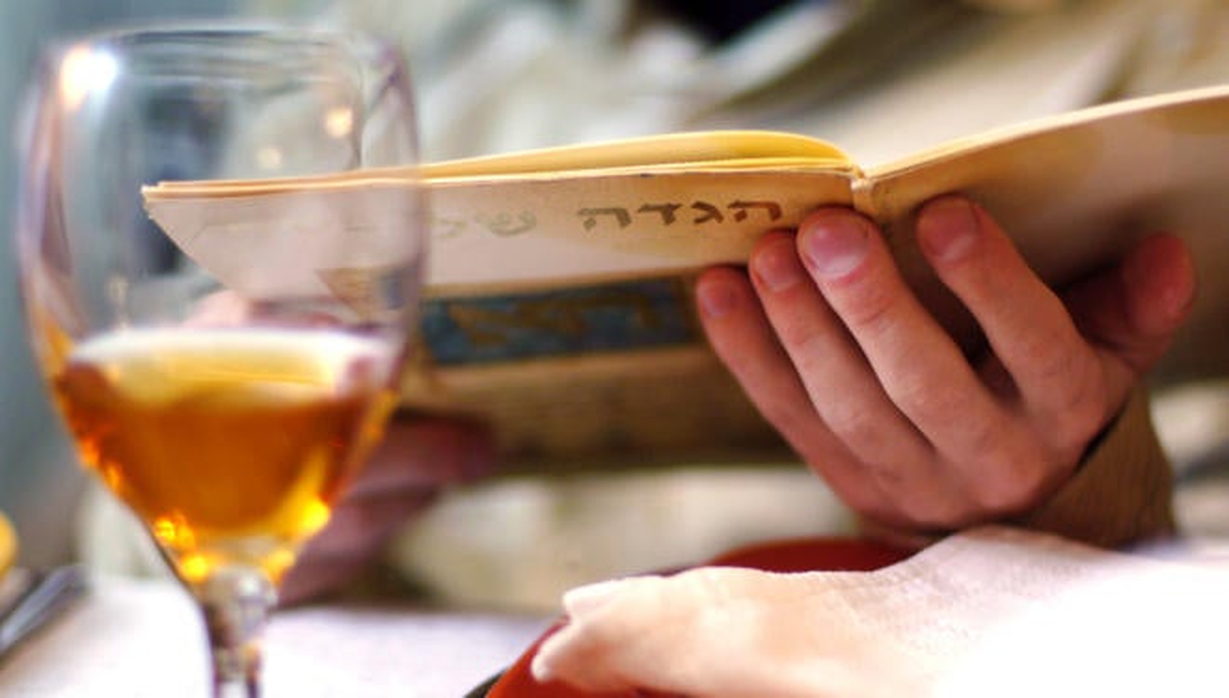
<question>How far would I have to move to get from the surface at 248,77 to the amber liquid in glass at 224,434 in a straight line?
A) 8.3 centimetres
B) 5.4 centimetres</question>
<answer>A</answer>
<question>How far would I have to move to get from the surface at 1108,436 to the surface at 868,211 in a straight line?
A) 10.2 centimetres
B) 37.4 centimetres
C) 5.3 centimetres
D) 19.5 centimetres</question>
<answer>A</answer>
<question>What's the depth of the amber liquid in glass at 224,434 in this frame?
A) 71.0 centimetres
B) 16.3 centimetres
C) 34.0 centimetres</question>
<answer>C</answer>
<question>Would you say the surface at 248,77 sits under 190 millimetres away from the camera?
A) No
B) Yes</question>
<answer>A</answer>
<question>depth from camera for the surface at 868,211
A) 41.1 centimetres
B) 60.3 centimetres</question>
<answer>A</answer>
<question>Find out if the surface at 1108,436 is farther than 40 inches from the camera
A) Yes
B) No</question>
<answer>B</answer>
